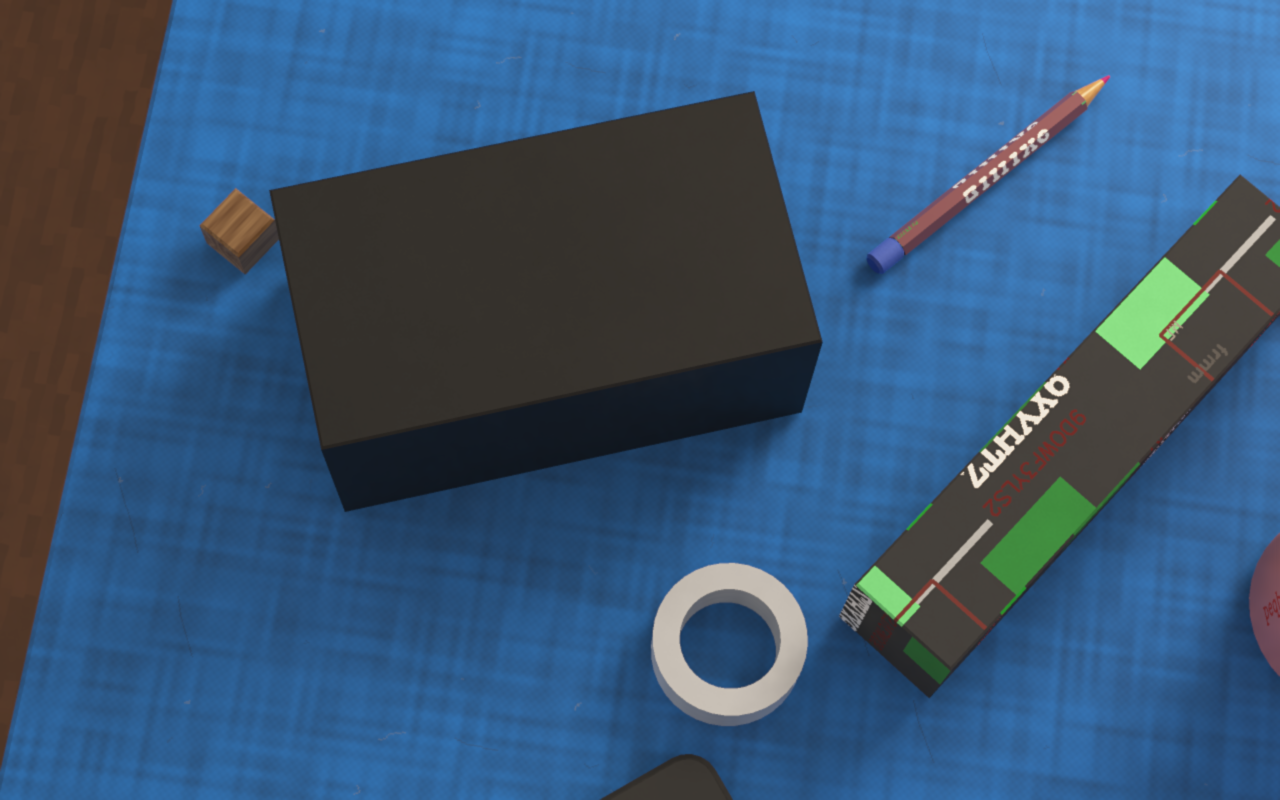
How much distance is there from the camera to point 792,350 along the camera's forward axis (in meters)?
0.704

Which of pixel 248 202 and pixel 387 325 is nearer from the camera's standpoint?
pixel 387 325

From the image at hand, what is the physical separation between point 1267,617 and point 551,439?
0.764 feet

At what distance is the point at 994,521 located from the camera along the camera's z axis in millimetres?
713

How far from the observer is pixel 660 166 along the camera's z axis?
2.359ft

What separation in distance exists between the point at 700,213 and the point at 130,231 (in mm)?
205

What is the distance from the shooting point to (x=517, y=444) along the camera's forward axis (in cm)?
73.1

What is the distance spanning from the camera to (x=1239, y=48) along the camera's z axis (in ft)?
2.681

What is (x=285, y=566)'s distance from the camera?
0.752 metres

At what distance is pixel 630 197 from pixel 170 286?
170mm

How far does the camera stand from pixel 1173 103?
81.0 centimetres

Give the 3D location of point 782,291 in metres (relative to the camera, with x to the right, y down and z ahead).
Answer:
(0.044, -0.033, 0.707)

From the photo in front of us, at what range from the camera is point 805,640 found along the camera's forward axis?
28.72 inches

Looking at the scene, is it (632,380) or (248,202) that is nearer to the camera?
(632,380)

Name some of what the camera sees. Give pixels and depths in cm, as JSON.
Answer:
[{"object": "box", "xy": [1073, 443], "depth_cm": 72.2}]

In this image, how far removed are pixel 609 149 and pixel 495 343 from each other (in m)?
0.073

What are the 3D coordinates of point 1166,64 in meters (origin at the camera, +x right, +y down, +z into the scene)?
(0.185, -0.118, 0.815)

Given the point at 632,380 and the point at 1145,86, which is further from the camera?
the point at 1145,86
